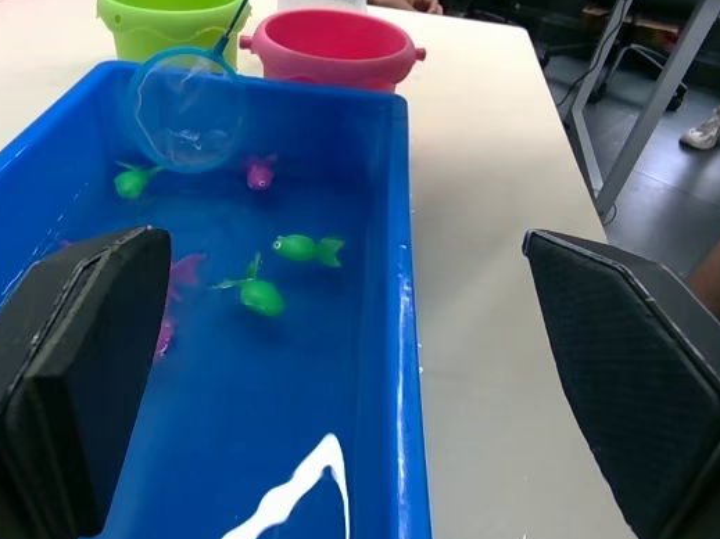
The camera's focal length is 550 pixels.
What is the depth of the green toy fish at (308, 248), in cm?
29.3
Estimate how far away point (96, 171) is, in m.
0.310
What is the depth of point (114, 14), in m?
0.358
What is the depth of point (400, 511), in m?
0.130
